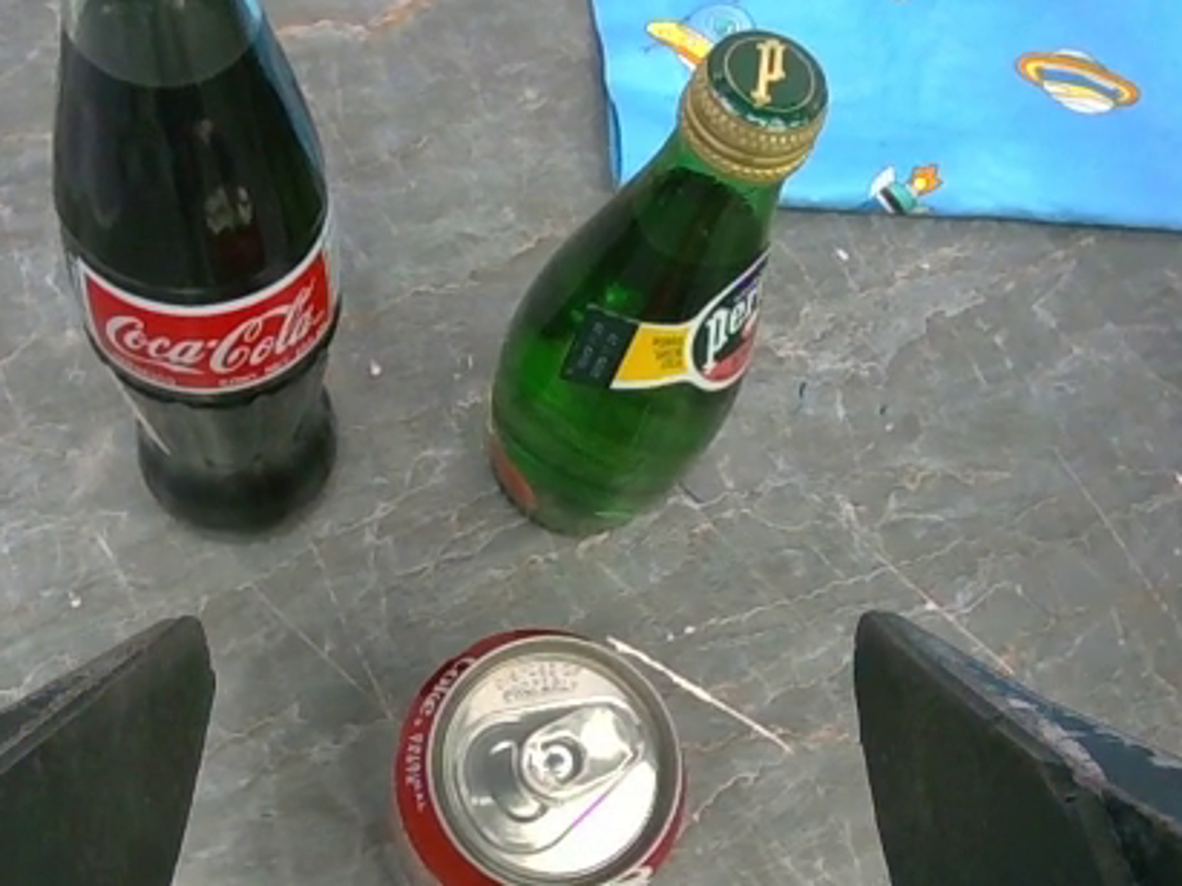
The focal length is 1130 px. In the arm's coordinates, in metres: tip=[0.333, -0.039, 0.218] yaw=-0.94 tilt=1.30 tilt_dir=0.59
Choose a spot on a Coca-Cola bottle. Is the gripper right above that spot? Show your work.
Coca-Cola bottle: at (191, 194)
Going straight down, the gripper lands at: (458, 764)
Error right in the image ~ -0.058 m
Error up in the image ~ 0.089 m
Image right, in the arm's axes = (cos(yaw), sin(yaw)) = (cos(-0.94), sin(-0.94)) = (0.590, -0.808)
Image up, in the arm's axes = (-sin(yaw), cos(yaw)) = (0.808, 0.590)
Move = error right * image right + error up * image up = -0.058 * (0.590, -0.808) + 0.089 * (0.808, 0.590) = (0.038, 0.099) m
Goal = tip + move = (0.333, -0.039) + (0.038, 0.099) = (0.371, 0.060) m
Distance to move = sqrt(0.038**2 + 0.099**2) = 0.106 m
Lined up (within 0.02 m)? 0.106 >= 0.02, so no
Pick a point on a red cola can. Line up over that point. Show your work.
Red cola can: at (536, 775)
Going straight down, the gripper lands at: (458, 764)
Error right in the image ~ 0.016 m
Error up in the image ~ -0.002 m
Image right, in the arm's axes = (cos(yaw), sin(yaw)) = (cos(-0.94), sin(-0.94)) = (0.590, -0.808)
Image up, in the arm's axes = (-sin(yaw), cos(yaw)) = (0.808, 0.590)
Move = error right * image right + error up * image up = 0.016 * (0.590, -0.808) + (-0.002) * (0.808, 0.590) = (0.008, -0.014) m
Goal = tip + move = (0.333, -0.039) + (0.008, -0.014) = (0.341, -0.053) m
Distance to move = sqrt(0.008**2 + (-0.014)**2) = 0.016 m
Already lined up (within 0.02 m)? 0.016 < 0.02, so yes
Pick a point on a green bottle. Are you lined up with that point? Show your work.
Green bottle: at (631, 338)
Going straight down, the gripper lands at: (458, 764)
Error right in the image ~ 0.039 m
Error up in the image ~ 0.102 m
Image right, in the arm's axes = (cos(yaw), sin(yaw)) = (cos(-0.94), sin(-0.94)) = (0.590, -0.808)
Image up, in the arm's axes = (-sin(yaw), cos(yaw)) = (0.808, 0.590)
Move = error right * image right + error up * image up = 0.039 * (0.590, -0.808) + 0.102 * (0.808, 0.590) = (0.105, 0.029) m
Goal = tip + move = (0.333, -0.039) + (0.105, 0.029) = (0.438, -0.010) m
Distance to move = sqrt(0.105**2 + 0.029**2) = 0.109 m
Lined up (within 0.02 m)? 0.109 >= 0.02, so no
